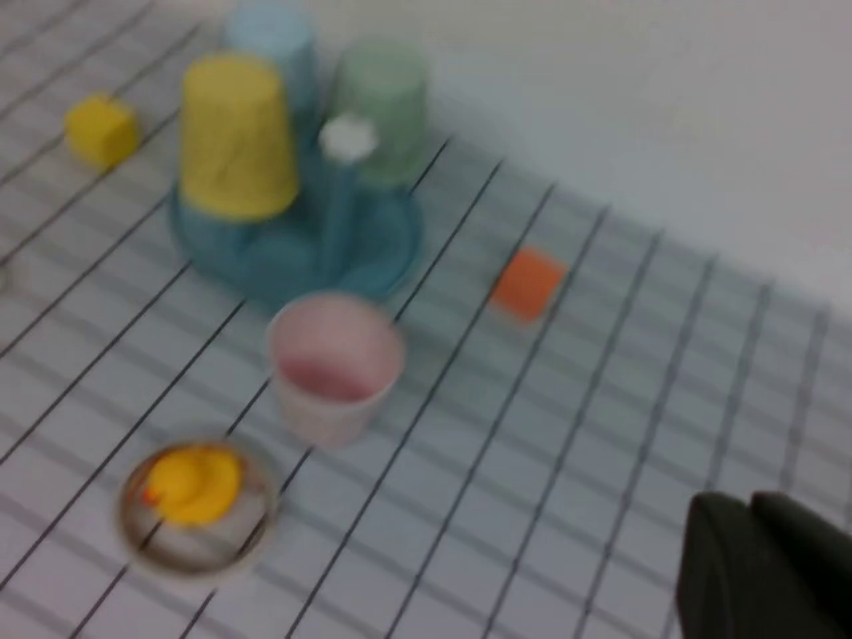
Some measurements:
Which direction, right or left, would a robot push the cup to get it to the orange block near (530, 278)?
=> right
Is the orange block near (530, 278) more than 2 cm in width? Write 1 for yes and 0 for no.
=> 1
